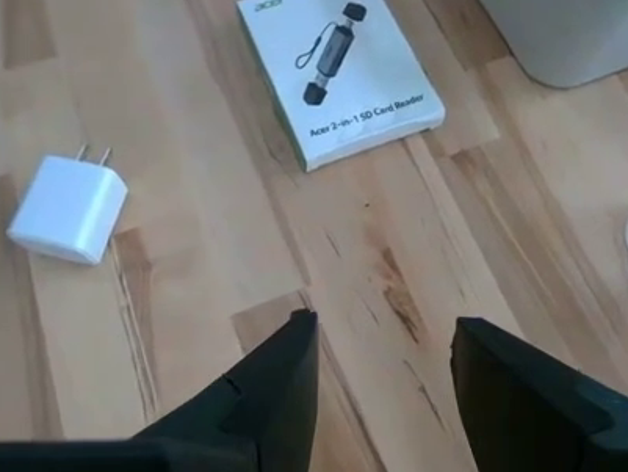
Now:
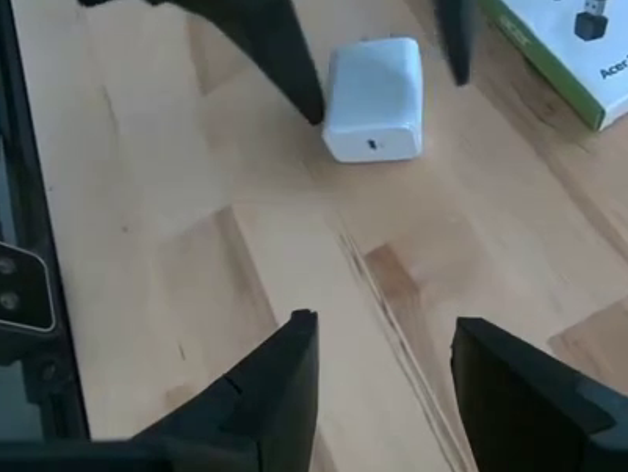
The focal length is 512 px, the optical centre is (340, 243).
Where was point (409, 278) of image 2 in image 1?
[145, 258]
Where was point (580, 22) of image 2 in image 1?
[308, 90]
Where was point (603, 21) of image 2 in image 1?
[323, 93]
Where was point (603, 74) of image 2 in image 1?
[312, 133]
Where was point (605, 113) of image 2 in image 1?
[306, 161]
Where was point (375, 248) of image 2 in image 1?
[126, 230]
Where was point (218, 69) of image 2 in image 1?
[24, 50]
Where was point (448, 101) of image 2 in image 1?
[209, 125]
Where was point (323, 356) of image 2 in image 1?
[64, 309]
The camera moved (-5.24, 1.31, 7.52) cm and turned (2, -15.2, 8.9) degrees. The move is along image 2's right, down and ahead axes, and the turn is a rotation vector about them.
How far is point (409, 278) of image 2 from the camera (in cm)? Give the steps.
Match in image 1: (145, 258)
Lens distortion: small
With the camera's turn undone = (145, 258) rotated by (-2, 15.2, -8.9) degrees = (294, 293)
Shift in x = 294 - 409 = -115 px
Pixels from centre = 294 - 340 = -46 px
Depth = (focal length × move right - pixels from centre × move ahead) / shift = (512 × (-5.24) - (-46) × 7.52) / (-115) = (-2682.88 - (-345.92)) / (-115) = -2336.96 / (-115) = 20.3 cm
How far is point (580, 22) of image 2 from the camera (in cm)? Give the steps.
Match in image 1: (308, 90)
Lens distortion: small
With the camera's turn undone = (308, 90) rotated by (-2, 15.2, -8.9) degrees = (422, 104)
Shift in x = 422 - 580 = -158 px
Pixels from centre = 422 - 340 = 82 px
Depth = (focal length × move right - pixels from centre × move ahead) / shift = (512 × (-5.24) - 82 × 7.52) / (-158) = (-2682.88 - 616.64) / (-158) = -3299.52 / (-158) = 20.9 cm
